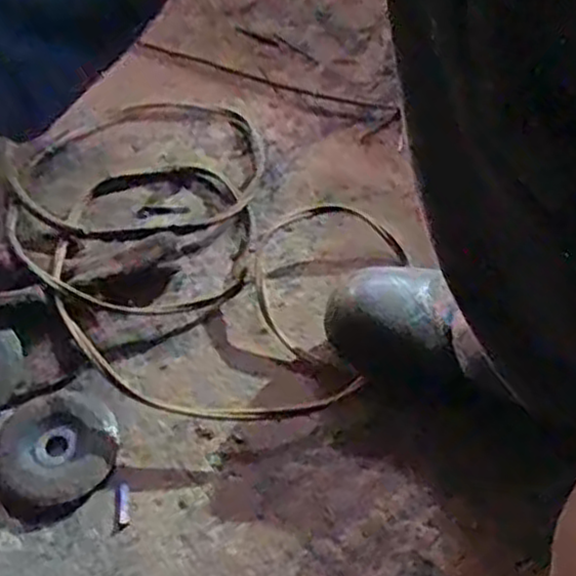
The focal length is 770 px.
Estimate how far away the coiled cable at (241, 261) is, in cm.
64.9
